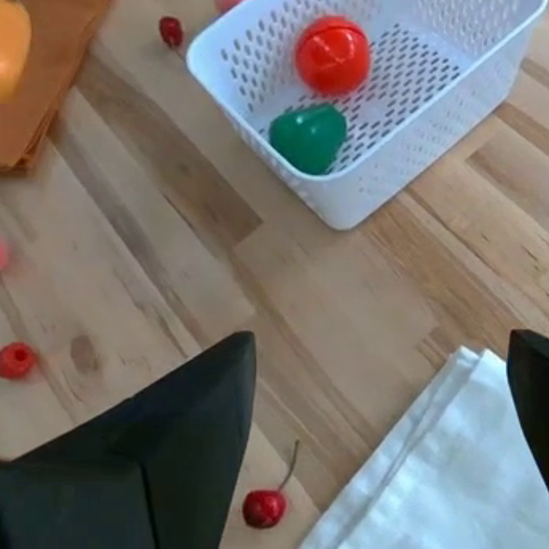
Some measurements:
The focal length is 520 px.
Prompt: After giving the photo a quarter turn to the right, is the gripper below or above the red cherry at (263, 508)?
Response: below

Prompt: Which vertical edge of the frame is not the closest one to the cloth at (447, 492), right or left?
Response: left

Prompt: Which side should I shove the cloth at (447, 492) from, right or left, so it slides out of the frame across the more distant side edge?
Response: right

